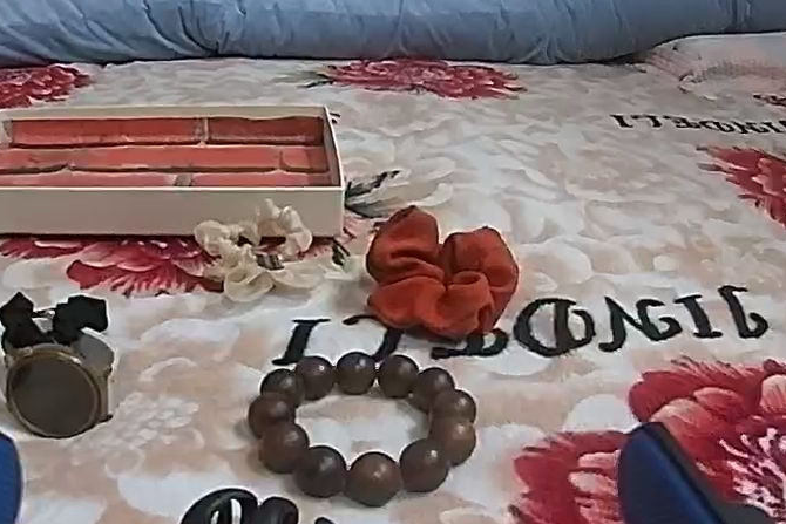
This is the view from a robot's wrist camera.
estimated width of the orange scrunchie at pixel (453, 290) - 3.2 inches.
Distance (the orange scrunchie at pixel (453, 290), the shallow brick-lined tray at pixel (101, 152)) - 16.1 inches.
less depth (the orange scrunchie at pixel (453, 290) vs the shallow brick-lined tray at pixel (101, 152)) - The orange scrunchie.
